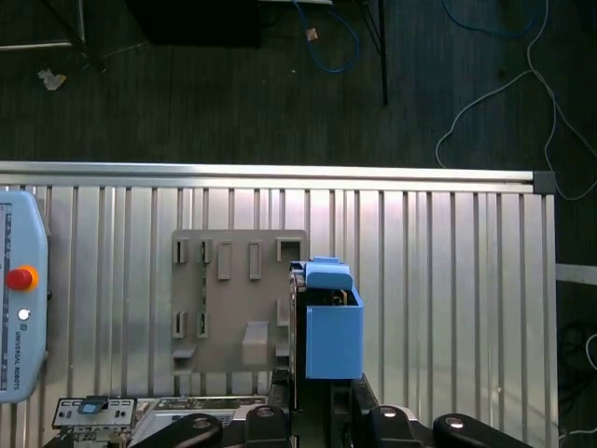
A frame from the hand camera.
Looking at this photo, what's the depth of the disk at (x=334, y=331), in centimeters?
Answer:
12.2
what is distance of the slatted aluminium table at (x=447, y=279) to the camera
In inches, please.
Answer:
23.5
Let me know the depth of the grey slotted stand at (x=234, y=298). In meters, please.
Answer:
0.564
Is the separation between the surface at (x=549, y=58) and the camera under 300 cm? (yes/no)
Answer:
yes
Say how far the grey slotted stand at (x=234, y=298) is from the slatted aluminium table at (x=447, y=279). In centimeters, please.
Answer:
34.1
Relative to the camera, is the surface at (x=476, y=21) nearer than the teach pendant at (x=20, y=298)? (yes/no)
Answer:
no
